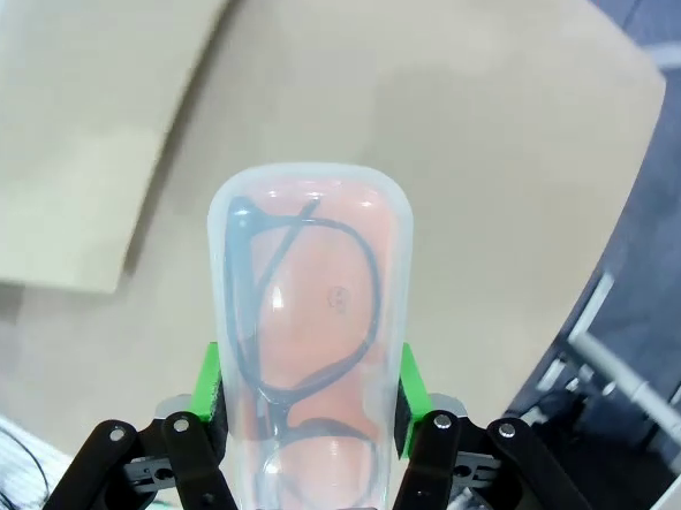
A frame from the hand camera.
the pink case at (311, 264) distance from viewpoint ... 121 mm.
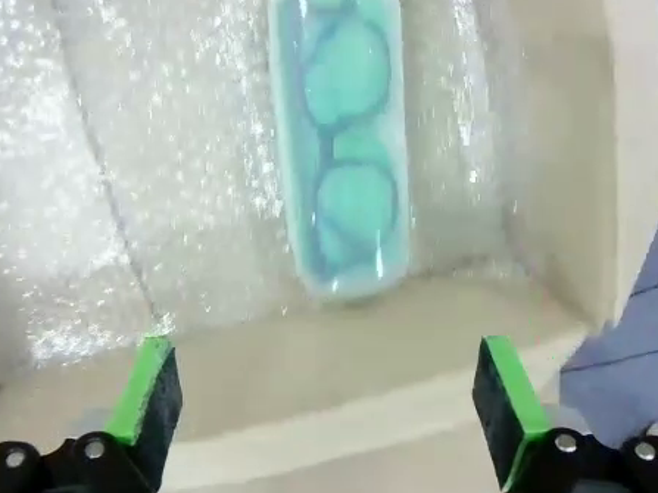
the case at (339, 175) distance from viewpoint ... 248 mm.
